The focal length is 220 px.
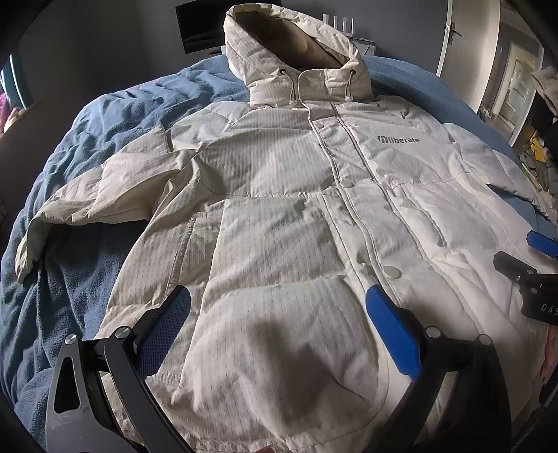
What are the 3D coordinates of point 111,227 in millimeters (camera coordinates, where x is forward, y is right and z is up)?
(217, -215, 2)

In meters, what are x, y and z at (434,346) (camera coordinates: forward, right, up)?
(0.053, 0.056, -0.043)

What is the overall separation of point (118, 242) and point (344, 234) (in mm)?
257

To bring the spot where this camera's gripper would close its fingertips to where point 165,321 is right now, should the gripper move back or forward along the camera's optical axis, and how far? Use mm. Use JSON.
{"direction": "back", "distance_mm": 50}

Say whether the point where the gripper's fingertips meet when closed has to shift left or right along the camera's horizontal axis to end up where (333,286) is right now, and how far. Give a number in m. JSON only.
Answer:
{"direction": "right", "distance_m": 0.041}

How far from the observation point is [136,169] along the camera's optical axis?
0.791ft

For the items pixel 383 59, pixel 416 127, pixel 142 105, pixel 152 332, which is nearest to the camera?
pixel 152 332

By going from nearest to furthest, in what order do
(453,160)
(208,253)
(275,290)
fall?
(275,290) → (208,253) → (453,160)

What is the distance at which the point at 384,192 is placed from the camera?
9.06 inches

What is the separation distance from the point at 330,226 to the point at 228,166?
0.155m

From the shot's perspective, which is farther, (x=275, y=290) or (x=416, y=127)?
(x=416, y=127)

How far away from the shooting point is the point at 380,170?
0.842ft

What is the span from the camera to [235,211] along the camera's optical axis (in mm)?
217

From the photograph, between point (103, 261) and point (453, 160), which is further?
point (453, 160)

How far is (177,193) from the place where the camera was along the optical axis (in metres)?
0.226

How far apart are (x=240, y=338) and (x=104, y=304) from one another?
176 millimetres

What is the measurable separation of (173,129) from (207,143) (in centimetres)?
9.8

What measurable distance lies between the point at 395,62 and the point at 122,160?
838mm

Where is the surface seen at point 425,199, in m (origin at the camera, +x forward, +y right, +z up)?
(0.201, 0.167, 0.033)

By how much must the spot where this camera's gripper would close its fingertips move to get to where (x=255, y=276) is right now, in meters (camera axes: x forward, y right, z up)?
(0.032, -0.017, -0.002)

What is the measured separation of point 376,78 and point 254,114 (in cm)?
35.6

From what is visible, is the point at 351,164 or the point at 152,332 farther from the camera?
the point at 351,164

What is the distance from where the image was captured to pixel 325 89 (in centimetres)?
32.2

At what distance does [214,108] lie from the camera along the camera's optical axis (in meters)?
0.338

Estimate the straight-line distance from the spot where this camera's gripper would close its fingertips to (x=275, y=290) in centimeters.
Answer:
2.3

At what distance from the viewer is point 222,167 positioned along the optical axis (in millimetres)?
265

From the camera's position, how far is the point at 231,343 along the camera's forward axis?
11.6cm
